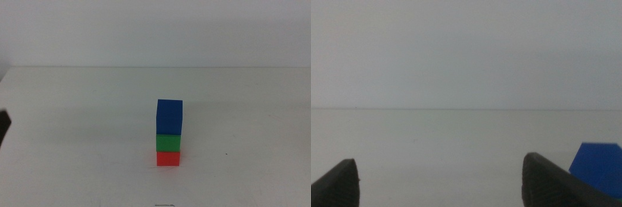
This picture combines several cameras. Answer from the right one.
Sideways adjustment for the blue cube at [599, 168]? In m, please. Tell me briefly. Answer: Something like 0.201 m right.
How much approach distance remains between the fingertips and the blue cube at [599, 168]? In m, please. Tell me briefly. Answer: Approximately 0.184 m.
